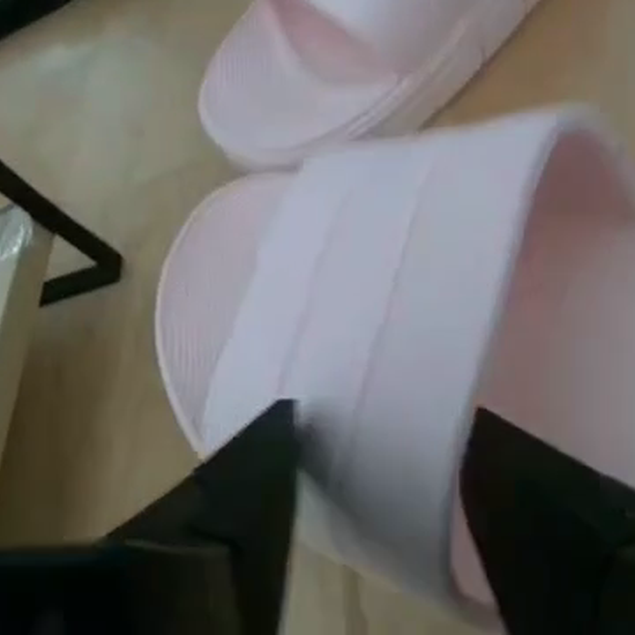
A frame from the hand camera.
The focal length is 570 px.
Question: Up-down offset from the TCP line to the pink slide at column 433, row 279, per the wrist camera?
Answer: Approximately 2.9 centimeters up.

Question: Estimate how far from the lens the pink slide at column 433, row 279 is.
Answer: Depth: 9.6 centimeters.

Question: How far do I need to slide sideways to line up with the pink slide at column 433, row 279?
Answer: 0.8 centimeters to the right or so.

